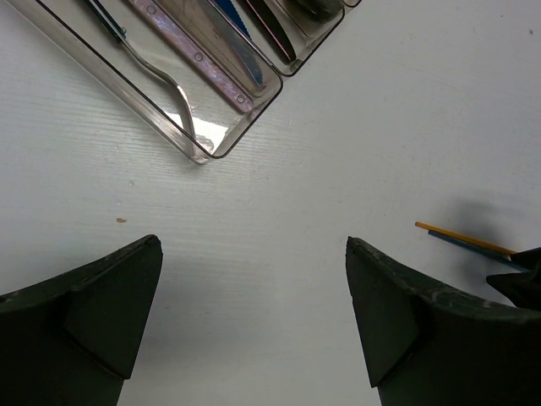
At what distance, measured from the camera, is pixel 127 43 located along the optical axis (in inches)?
9.71

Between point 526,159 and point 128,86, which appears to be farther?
point 526,159

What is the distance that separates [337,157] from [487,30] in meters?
0.261

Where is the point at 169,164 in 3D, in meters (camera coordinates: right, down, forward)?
(-0.076, -0.033, 0.266)

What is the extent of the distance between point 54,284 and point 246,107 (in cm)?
22.4

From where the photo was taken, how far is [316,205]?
315 mm

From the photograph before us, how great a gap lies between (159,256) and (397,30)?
33.9cm

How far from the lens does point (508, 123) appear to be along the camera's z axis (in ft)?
1.337

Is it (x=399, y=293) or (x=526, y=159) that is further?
(x=526, y=159)

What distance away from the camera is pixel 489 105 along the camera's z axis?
395mm

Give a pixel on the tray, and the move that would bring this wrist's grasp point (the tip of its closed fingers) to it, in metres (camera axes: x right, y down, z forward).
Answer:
(203,157), offset (-0.045, -0.057, 0.124)

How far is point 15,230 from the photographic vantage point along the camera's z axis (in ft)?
0.757

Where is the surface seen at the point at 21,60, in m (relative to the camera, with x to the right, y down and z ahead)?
(-0.169, -0.101, 0.228)

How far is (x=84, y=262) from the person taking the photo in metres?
0.247

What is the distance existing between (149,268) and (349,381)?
28.6cm

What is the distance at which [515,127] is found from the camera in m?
0.412

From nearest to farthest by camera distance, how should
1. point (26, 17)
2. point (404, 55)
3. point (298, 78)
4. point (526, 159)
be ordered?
point (26, 17) < point (298, 78) < point (404, 55) < point (526, 159)

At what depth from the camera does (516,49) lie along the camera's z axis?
408 mm
